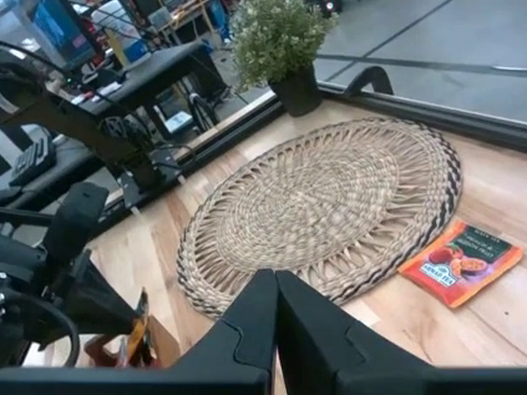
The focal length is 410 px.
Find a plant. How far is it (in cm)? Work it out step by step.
Location: (279, 26)
Opposite edges: (233, 45), (330, 18)
Size in the image = √((330 − 233)² + (45 − 18)²) = 101 px
Real size ≈ 16.7 cm
Distance from the camera = focal length × real size / size in the image = 410 × 16.7 / 101 = 67.8 cm
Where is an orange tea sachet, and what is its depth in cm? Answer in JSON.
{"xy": [467, 257], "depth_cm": 34.4}
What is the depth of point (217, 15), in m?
4.601
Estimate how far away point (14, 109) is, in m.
0.490
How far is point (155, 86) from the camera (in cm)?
118.6
